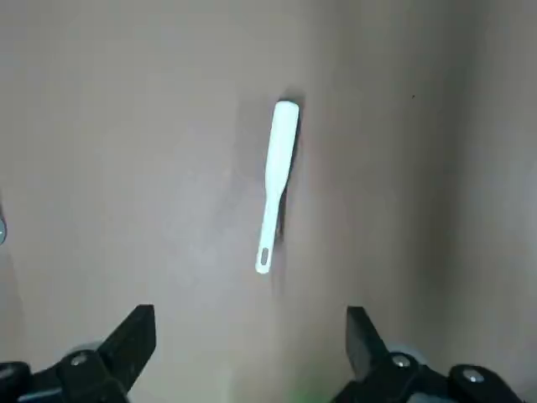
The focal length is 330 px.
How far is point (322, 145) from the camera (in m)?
0.564
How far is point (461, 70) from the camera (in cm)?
53.7
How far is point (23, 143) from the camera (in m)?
0.571
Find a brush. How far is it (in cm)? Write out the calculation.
Location: (276, 182)
Edges: (263, 274), (289, 99)
Size in the image = √((289 - 263)² + (274 - 99)²) = 177 px
True size ≈ 28.1 cm
Distance from the camera = focal length × true size / size in the image = 330 × 28.1 / 177 = 52.4 cm
